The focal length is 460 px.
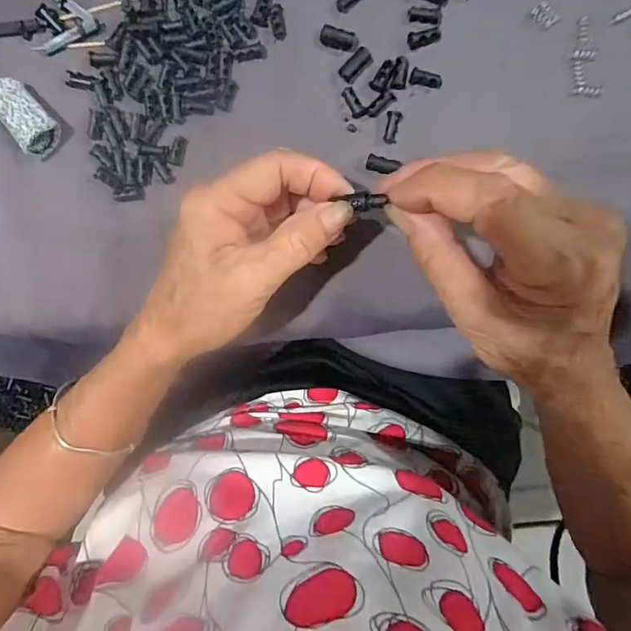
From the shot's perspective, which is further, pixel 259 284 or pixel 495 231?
pixel 259 284

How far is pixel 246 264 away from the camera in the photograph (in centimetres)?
20.3

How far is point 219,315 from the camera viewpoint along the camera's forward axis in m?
0.207

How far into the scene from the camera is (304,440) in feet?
1.042

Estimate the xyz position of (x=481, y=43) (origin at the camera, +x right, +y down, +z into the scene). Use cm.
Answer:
(9.0, -15.1, 26.3)

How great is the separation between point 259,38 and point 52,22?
121 mm

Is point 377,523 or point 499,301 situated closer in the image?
point 499,301

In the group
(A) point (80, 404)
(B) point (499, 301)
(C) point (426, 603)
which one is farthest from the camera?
(A) point (80, 404)

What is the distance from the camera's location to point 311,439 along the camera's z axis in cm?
32.0

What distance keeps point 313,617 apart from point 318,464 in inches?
3.49

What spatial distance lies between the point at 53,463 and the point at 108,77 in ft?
0.733

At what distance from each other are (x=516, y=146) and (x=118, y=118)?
0.225 metres

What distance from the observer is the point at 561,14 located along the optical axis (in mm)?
262

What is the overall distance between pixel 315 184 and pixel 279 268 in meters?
0.045

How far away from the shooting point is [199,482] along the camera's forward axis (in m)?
0.266

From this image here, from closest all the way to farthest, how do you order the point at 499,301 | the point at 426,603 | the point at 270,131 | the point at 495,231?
the point at 495,231
the point at 499,301
the point at 426,603
the point at 270,131

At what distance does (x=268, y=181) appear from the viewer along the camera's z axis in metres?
0.209

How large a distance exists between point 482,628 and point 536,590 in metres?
0.059

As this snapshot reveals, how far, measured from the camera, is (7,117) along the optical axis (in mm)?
240

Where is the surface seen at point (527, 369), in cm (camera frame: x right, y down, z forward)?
(8.6, 2.1, 20.8)

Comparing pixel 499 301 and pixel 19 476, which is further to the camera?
pixel 19 476

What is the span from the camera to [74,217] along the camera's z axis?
0.264 metres

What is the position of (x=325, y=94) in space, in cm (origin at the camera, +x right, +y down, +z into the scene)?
(0.4, -12.7, 26.2)
